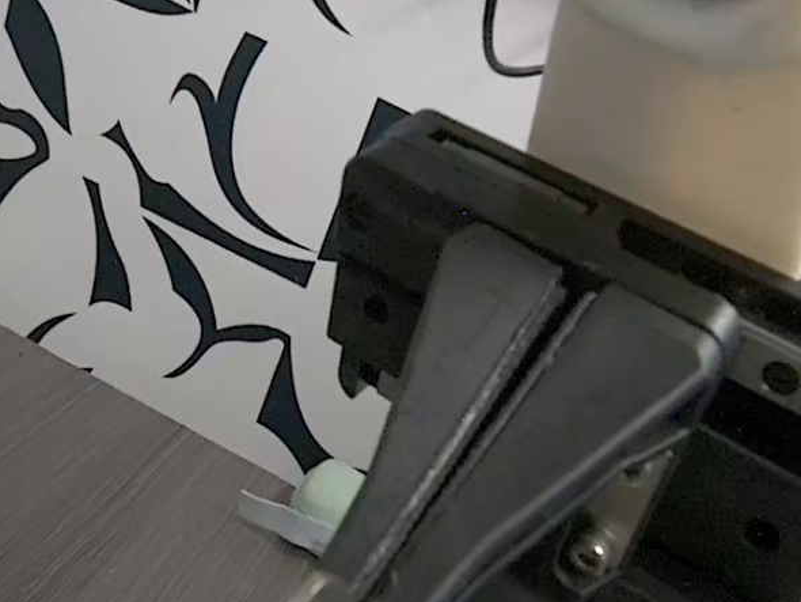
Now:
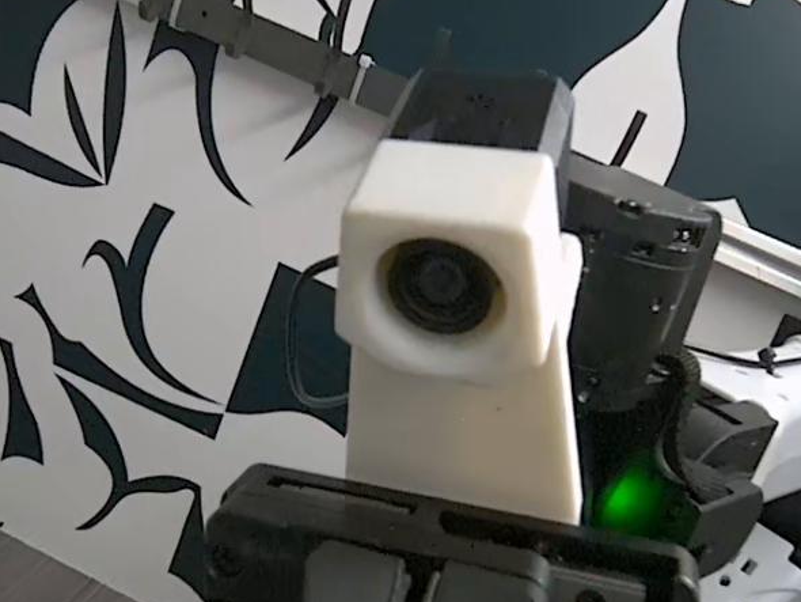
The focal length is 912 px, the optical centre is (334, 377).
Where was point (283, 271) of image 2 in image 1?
[382, 106]
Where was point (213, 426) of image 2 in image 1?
[304, 273]
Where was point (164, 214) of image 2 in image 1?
[256, 44]
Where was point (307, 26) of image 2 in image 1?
out of view
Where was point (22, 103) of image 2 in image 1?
out of view
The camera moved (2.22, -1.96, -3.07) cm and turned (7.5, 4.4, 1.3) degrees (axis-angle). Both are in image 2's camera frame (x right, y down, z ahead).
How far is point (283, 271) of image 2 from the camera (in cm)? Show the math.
Same point in image 1: (382, 106)
Lens distortion: small, but non-square pixels can throw off triangulation
Estimated depth ≈ 77.5 cm
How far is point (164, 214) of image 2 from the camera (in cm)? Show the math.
Same point in image 1: (256, 44)
Lens distortion: small, but non-square pixels can throw off triangulation
Estimated depth ≈ 78.4 cm
